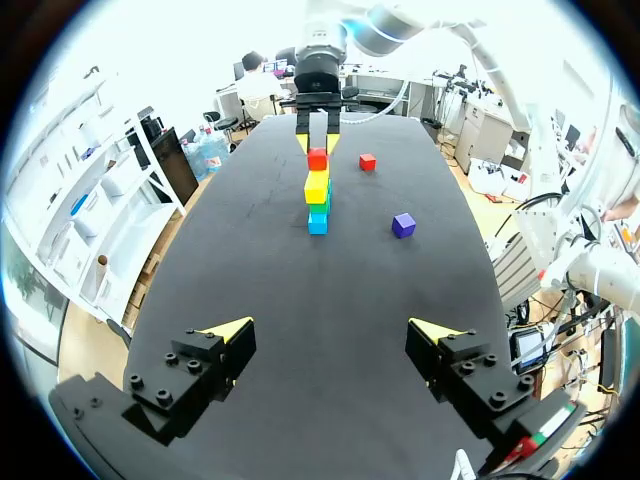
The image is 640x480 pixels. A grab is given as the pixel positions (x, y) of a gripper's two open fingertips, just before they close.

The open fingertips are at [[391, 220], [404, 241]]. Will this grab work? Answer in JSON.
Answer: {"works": true}

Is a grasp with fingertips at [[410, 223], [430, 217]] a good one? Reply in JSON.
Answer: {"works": false, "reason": "misses"}

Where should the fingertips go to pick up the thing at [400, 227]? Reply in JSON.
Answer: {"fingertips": [[391, 214], [411, 245]]}

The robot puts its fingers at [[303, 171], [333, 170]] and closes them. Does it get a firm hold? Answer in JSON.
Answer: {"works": true}

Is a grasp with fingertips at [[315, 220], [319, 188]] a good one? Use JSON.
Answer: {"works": false, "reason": "finger_hits_object"}

